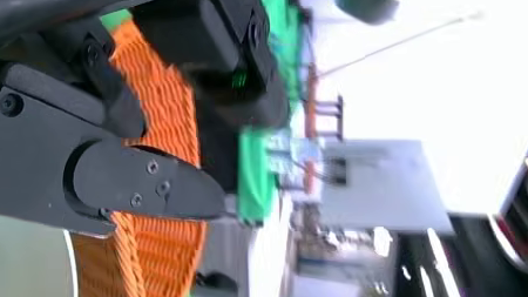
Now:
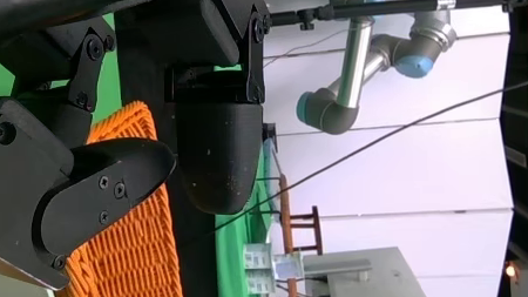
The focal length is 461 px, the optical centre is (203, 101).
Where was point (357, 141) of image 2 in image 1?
[399, 31]
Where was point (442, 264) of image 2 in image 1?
[463, 157]
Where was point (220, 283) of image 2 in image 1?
[241, 159]
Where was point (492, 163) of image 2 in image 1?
out of view
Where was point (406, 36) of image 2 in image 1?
out of view
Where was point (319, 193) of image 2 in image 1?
[350, 80]
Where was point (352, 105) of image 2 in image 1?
out of view
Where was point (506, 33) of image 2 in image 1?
out of view
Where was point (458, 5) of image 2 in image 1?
out of view
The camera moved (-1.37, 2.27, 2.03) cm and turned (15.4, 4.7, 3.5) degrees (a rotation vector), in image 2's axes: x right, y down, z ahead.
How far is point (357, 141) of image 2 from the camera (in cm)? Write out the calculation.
Match in image 1: (399, 31)
Lens distortion: small
Without the rotation = (399, 31) rotated by (-15.4, -4.7, -3.5) degrees = (354, 146)
Disparity in y = 146 - 141 = 5 px, too small to triangulate
Estimated depth ≈ 200.7 cm
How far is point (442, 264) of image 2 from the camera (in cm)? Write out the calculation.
Match in image 1: (463, 157)
Lens distortion: small
Without the rotation = (463, 157) rotated by (-15.4, -4.7, -3.5) degrees = (437, 269)
Disparity in x = 437 - 442 = -5 px, too small to triangulate
Estimated depth ≈ 200.8 cm
